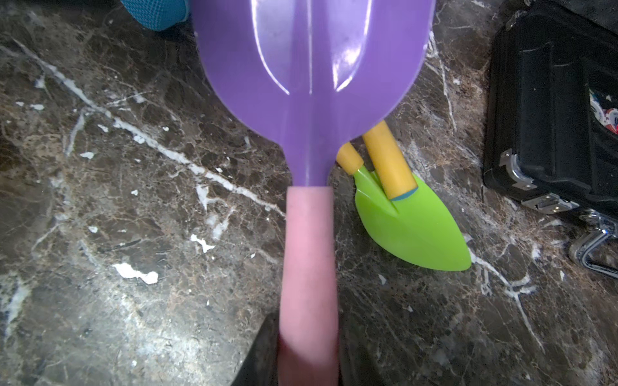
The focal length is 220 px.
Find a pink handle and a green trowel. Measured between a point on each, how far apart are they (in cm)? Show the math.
Pink handle: pixel (310, 311), depth ≈ 7.0 cm
Green trowel: pixel (408, 221), depth ≈ 18.8 cm
Difference in the image plane ≈ 8.9 cm
Depth difference = 18.8 - 7.0 = 11.8 cm
Straight-line distance = sqrt(difference in the image plane^2 + depth difference^2) = sqrt(8.9^2 + 11.8^2) = 14.8 cm
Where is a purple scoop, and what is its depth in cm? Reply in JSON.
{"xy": [355, 42], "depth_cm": 7.8}
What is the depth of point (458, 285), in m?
0.19
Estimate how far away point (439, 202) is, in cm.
19.1
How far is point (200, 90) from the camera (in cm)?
19.3
